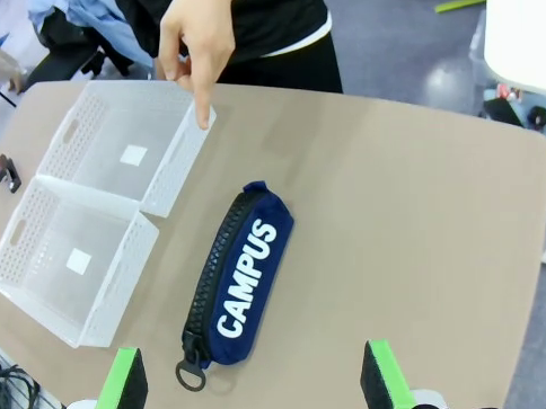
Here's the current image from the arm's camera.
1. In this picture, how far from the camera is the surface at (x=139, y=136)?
The depth at the surface at (x=139, y=136) is 27.7 inches.
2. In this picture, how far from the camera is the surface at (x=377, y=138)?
The depth at the surface at (x=377, y=138) is 21.7 inches.
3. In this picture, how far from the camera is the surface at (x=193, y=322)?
The depth at the surface at (x=193, y=322) is 16.5 inches.
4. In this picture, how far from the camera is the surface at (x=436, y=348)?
The depth at the surface at (x=436, y=348) is 16.2 inches.
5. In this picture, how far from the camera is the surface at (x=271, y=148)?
The depth at the surface at (x=271, y=148) is 23.6 inches.
